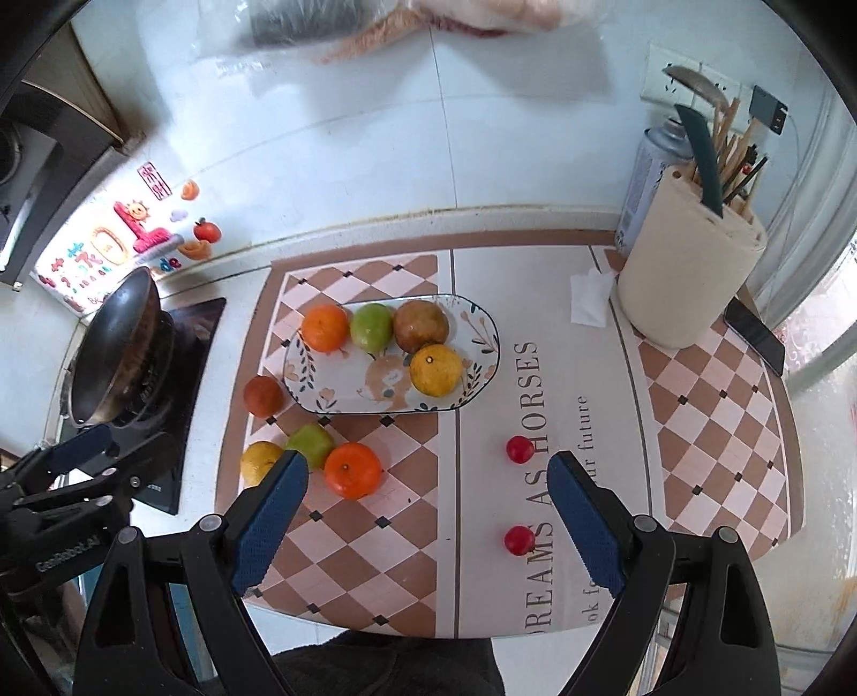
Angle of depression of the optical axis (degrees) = 60
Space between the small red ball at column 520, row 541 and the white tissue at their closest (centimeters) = 26
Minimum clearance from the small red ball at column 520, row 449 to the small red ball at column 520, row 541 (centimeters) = 7
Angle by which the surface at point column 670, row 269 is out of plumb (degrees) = 2
